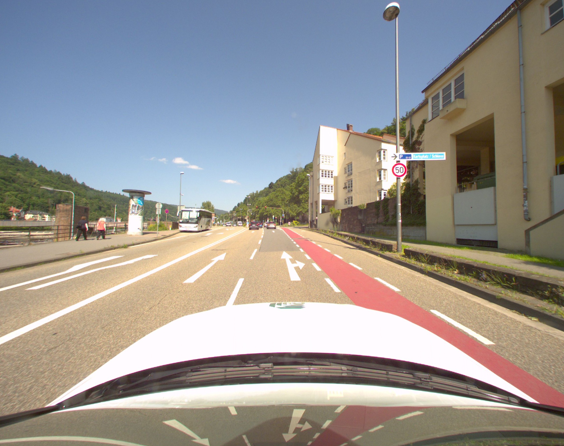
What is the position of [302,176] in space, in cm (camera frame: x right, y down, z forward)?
(751, -1645, 7806)

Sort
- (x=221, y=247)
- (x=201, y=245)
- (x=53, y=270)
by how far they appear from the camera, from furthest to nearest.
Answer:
(x=201, y=245) → (x=221, y=247) → (x=53, y=270)

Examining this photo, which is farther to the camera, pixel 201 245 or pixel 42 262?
pixel 201 245

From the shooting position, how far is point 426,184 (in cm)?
1305

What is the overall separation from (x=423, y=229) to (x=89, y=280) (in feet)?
52.2

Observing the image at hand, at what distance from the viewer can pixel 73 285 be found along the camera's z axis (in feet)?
17.7

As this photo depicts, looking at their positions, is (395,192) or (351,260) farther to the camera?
(395,192)

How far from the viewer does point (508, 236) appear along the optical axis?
8674mm

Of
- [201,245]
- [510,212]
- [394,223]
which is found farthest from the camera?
[394,223]

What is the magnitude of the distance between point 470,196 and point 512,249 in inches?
114

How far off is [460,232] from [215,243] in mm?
14480

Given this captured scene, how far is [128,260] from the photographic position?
9.25 metres

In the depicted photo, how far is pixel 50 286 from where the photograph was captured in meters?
5.49

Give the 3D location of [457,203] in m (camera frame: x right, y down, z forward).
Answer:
(8.93, -0.99, 11.02)

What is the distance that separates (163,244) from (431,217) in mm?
17672

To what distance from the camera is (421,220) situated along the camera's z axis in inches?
539

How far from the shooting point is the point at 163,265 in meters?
7.79

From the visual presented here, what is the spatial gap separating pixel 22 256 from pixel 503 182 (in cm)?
2009

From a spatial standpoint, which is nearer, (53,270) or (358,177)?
(53,270)

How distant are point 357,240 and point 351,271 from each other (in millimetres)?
7638

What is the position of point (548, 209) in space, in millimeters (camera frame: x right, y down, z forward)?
(9191, -451, 7427)

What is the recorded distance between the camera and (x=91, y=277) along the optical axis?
20.9 ft

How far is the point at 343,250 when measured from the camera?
11065 mm
